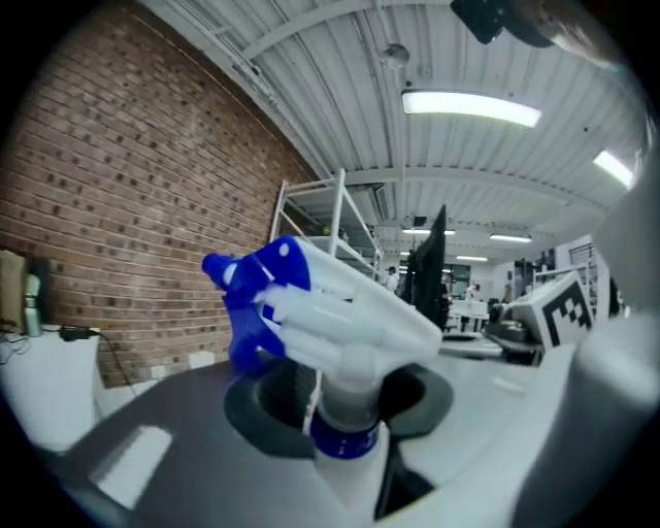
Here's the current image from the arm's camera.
From the spot at 453,155, how far is the spot at 396,223 (cm)? Format: JSON -> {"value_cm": 181}
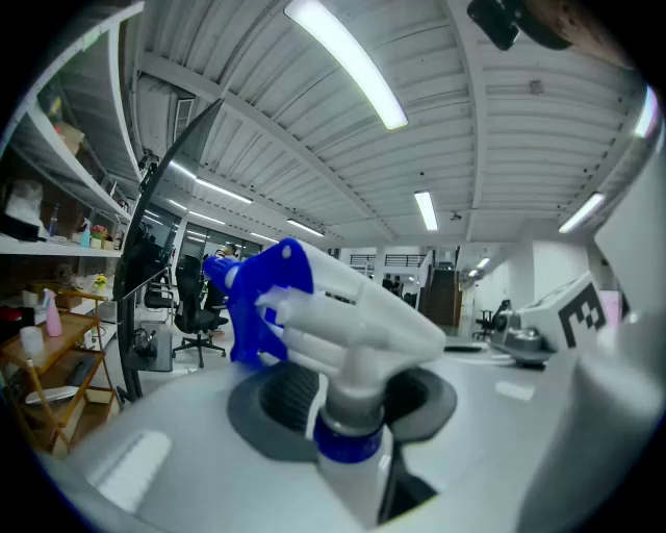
From the spot at 218,154, how far is the spot at 207,143 (cm)? Format: JSON -> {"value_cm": 25}
